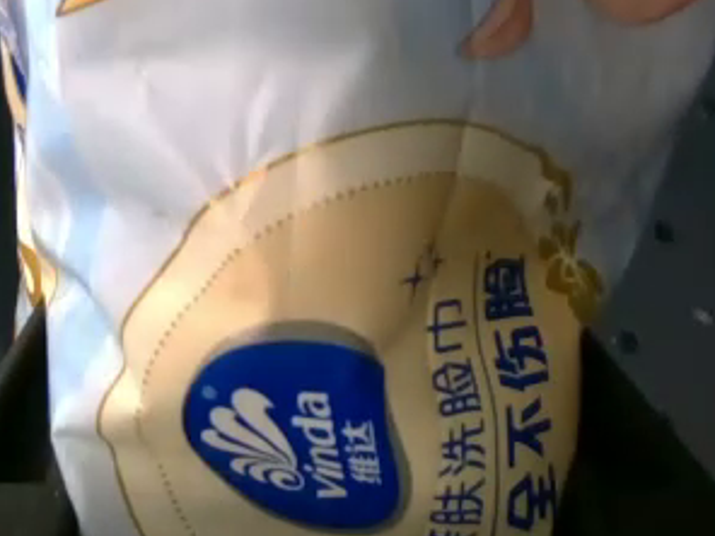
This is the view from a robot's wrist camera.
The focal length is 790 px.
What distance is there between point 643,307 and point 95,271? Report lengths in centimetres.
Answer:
Roughly 21.1 centimetres in a straight line.
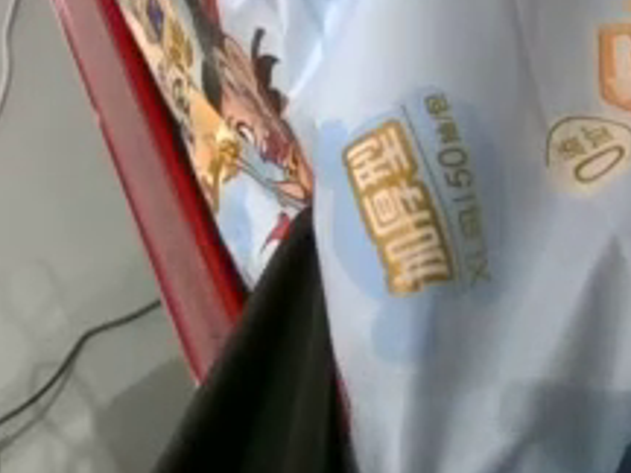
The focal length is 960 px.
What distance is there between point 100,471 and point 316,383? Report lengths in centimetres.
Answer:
Roughly 114.2 centimetres in a straight line.
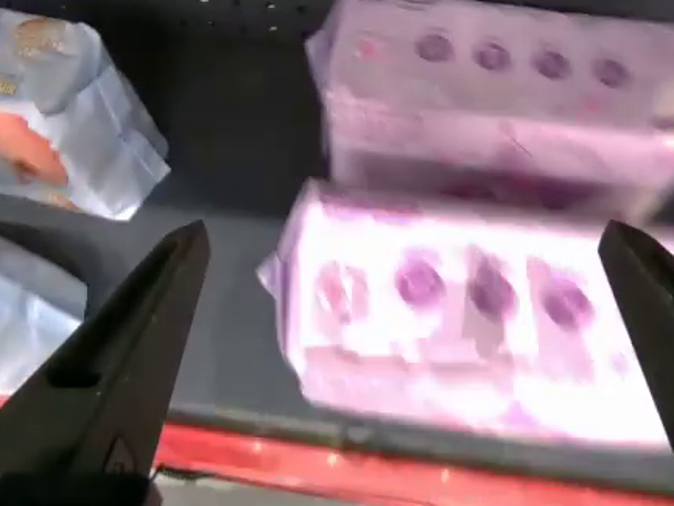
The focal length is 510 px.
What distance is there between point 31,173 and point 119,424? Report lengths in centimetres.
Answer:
Roughly 28.6 centimetres in a straight line.
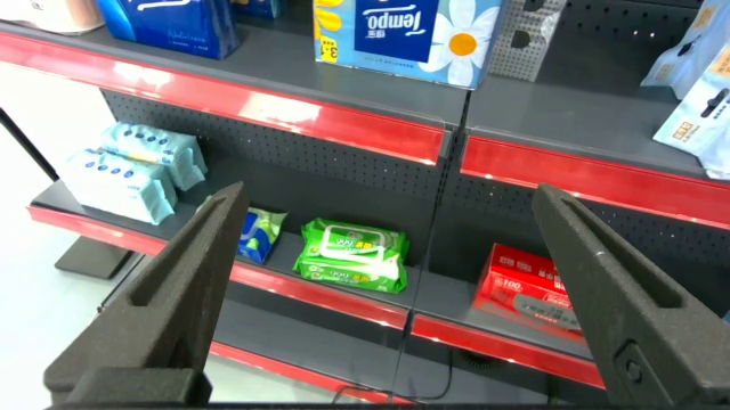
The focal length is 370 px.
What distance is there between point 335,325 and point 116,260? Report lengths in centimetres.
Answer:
Roughly 72.5 centimetres in a straight line.
